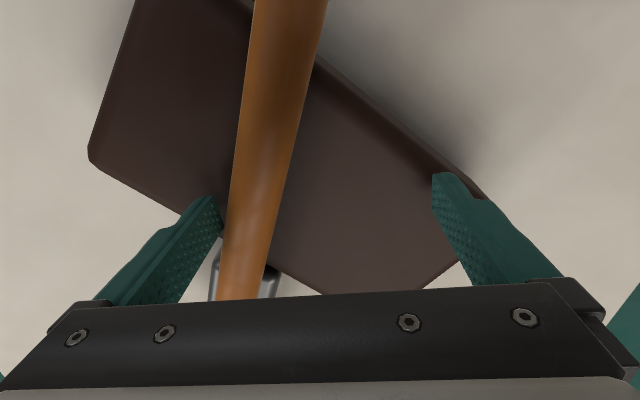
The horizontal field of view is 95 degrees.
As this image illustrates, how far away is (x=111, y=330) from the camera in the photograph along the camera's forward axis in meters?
0.065

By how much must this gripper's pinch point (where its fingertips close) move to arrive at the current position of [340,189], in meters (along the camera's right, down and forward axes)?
(0.011, -0.007, 0.006)

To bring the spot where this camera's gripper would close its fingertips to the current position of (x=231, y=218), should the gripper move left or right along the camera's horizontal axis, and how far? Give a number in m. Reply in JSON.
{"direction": "left", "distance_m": 0.044}

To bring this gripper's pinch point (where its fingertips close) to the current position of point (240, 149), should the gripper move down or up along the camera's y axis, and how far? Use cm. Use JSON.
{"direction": "up", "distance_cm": 2.3}

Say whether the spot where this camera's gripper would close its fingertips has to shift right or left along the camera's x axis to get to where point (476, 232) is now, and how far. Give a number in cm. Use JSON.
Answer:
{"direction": "right", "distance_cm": 5.2}

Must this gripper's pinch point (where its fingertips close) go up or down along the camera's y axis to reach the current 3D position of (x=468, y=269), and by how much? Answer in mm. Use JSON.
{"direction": "down", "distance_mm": 24}

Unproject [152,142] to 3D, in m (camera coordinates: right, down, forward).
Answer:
(-0.086, -0.030, 0.150)

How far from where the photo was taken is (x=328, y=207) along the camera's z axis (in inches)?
6.47

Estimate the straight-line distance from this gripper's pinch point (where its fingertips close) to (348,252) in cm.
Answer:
4.5

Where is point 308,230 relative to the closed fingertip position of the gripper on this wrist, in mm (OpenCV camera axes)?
(-7, 17, 20)

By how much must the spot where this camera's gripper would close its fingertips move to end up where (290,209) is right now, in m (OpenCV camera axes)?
(-0.017, 0.004, 0.014)

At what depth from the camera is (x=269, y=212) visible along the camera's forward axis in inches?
5.61

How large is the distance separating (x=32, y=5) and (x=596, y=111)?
0.355 meters

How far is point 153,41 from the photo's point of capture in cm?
12.7

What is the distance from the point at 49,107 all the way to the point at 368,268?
246mm

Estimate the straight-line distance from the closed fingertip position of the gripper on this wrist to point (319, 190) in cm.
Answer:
0.9

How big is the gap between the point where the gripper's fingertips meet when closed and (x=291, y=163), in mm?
25

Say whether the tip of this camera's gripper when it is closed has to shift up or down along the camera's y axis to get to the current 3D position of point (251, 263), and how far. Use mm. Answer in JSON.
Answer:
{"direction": "down", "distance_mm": 33}

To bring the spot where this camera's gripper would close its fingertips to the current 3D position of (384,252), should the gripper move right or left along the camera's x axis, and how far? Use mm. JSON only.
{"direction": "right", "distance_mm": 39}

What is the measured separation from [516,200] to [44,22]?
1.113 feet
